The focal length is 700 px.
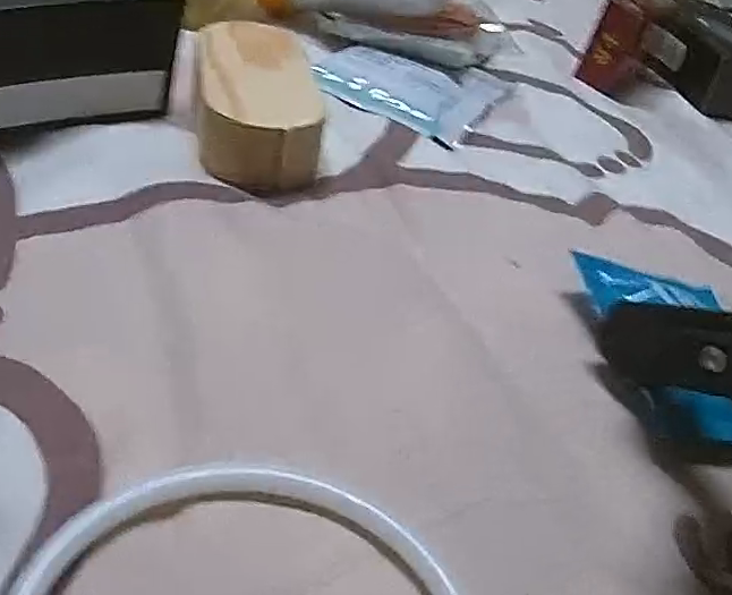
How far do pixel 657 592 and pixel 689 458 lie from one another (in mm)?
43

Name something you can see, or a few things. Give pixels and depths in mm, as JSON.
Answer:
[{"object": "sachet", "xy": [709, 414], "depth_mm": 161}, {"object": "wooden block", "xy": [257, 105], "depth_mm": 205}, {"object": "black box", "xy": [25, 26], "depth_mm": 185}]

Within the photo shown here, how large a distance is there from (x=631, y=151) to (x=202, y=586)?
270 mm

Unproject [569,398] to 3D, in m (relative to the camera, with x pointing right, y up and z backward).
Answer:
(0.050, -0.022, -0.163)

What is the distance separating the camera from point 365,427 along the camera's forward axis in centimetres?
14.2

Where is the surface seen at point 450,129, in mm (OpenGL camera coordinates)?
(34, 65, -261)

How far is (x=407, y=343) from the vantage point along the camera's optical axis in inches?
6.48

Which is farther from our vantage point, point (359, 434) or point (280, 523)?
point (359, 434)

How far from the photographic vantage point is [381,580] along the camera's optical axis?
0.377ft

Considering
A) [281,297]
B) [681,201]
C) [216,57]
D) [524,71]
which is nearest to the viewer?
[281,297]

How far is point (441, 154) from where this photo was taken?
24.5 cm

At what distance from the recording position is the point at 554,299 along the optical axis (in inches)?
7.63

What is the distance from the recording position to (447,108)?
27.2 centimetres

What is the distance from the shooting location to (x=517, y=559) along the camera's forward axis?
0.408 feet

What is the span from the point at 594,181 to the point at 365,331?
144 mm

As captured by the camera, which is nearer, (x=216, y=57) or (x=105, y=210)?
(x=105, y=210)

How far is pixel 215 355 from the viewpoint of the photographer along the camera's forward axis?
148 mm

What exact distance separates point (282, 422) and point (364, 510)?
2.5cm
